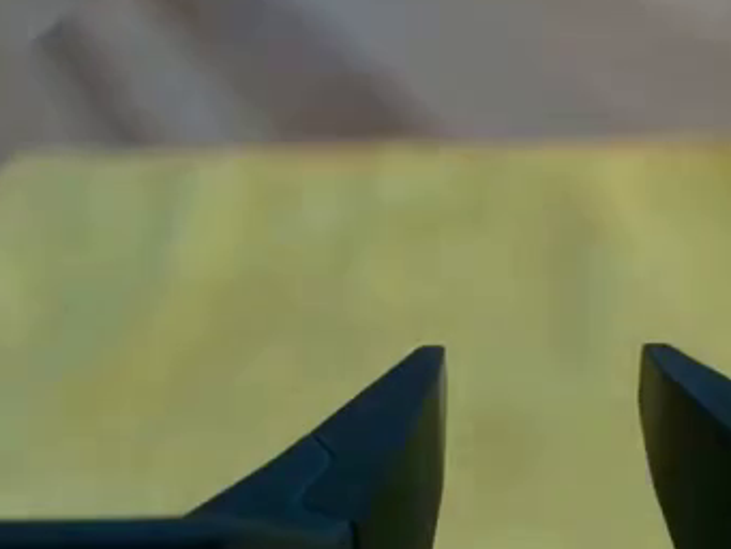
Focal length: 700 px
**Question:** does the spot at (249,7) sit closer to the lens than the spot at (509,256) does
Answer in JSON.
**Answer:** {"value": false}

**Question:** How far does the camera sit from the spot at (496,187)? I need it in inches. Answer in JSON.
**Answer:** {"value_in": 8.1}

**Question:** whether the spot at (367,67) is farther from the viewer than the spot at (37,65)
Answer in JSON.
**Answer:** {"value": false}

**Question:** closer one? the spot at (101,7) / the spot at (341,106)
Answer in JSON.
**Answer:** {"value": "spot at (341,106)"}

